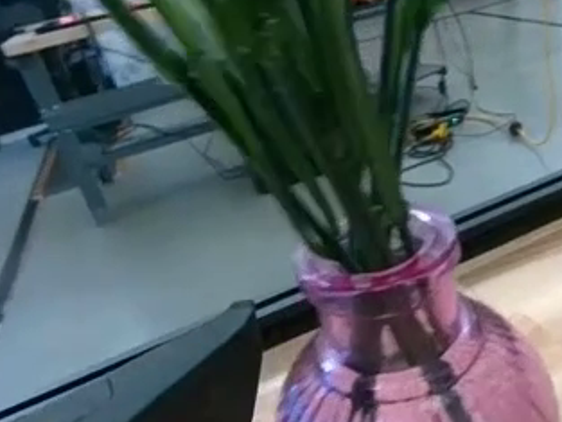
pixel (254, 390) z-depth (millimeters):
104
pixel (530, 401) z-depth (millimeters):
102
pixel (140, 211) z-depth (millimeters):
2855
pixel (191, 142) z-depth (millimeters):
3555
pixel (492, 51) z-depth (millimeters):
3705
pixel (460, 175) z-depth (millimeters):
2297
